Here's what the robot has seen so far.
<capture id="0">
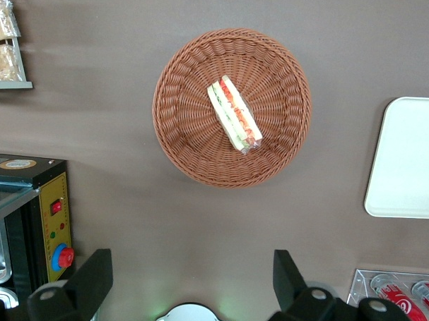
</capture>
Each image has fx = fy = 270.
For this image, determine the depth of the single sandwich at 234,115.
18.5 inches.
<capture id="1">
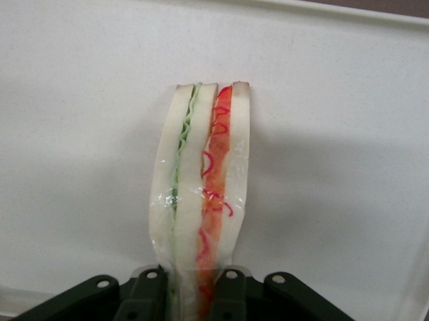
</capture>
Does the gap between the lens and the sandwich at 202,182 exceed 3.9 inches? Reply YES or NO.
YES.
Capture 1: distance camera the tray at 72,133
7.8 inches.
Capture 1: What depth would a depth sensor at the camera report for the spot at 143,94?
7.5 inches.
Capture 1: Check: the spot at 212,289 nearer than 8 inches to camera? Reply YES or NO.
YES.
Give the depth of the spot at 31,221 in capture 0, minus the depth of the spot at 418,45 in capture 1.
12.7 inches.
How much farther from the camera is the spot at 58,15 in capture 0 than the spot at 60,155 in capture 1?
12.3 inches.
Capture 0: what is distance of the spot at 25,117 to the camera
22.6 inches.
